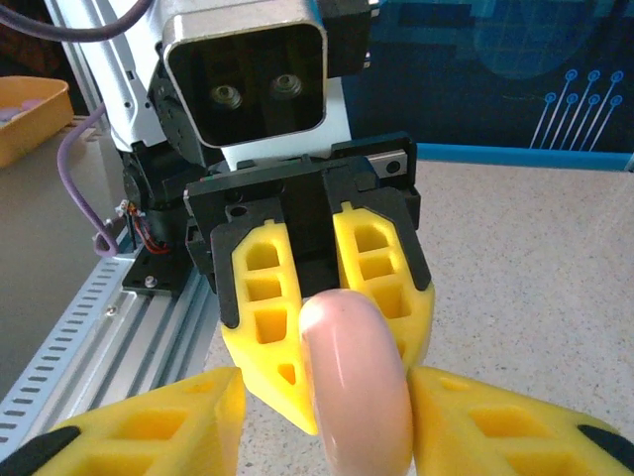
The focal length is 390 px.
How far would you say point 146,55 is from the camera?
0.259m

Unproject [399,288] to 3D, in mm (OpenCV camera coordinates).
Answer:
(25, 14, 120)

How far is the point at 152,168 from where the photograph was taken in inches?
15.81

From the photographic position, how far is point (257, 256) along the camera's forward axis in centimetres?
12.9

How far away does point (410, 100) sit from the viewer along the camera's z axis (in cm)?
69.5

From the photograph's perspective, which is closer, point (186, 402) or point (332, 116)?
point (186, 402)

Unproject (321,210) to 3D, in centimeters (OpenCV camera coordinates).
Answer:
(0.1, -1.3, 15.7)

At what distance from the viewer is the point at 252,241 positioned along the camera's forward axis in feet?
0.421

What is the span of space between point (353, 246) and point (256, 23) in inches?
2.72

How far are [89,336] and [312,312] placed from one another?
15.70 inches

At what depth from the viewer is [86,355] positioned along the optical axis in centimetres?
38.6

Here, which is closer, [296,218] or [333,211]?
[333,211]

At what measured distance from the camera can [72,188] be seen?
33.6cm

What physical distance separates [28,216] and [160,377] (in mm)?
354

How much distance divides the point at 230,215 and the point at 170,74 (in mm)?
51

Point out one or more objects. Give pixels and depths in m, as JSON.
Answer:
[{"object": "case", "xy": [357, 387], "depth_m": 0.079}, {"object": "yellow tray", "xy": [25, 114], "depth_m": 0.643}]

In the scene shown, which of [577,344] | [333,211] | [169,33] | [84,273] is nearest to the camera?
[169,33]

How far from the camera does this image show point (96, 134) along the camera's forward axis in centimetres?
73.1
